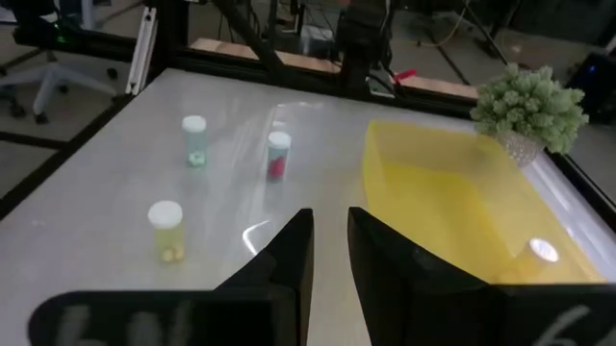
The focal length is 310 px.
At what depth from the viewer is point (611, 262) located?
38.7 centimetres

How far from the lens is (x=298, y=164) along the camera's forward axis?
0.46 metres

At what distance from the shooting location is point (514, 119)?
44.7 cm

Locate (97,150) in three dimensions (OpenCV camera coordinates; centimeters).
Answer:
(-29.3, -3.4, 43.1)

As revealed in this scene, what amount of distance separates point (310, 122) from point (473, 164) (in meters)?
0.27

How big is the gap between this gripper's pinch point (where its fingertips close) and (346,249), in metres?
0.26

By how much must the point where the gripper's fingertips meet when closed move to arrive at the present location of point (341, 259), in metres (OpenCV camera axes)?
(0.026, 0.076, 0.234)

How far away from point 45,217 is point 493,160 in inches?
22.38

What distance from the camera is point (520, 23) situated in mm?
3450

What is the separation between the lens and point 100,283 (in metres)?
0.29

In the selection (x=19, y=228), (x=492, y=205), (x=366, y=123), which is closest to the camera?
(x=19, y=228)

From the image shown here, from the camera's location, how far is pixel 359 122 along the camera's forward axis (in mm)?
580

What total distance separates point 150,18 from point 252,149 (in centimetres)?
35.9

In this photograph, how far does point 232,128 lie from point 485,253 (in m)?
0.41

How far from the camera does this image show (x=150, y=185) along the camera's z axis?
39.2cm

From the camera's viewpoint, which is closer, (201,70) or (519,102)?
(519,102)

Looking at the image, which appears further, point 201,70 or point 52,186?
point 201,70

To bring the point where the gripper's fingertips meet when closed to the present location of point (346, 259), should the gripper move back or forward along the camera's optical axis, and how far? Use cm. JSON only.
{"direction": "forward", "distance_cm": 23.6}

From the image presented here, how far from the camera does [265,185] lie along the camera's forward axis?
1.378ft

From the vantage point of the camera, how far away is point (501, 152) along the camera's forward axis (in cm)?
43.1

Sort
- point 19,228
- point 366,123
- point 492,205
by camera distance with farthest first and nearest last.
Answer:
point 366,123
point 492,205
point 19,228

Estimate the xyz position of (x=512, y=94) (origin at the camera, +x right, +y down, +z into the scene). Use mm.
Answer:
(297, -116, 447)

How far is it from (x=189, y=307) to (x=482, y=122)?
21.41 inches

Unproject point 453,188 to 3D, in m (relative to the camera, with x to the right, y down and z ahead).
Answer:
(0.218, 0.021, 0.463)

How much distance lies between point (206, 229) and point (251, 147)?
16.8 cm

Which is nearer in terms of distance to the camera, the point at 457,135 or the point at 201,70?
the point at 457,135

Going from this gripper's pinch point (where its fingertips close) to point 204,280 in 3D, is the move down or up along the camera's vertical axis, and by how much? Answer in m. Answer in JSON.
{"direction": "down", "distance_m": 0.086}
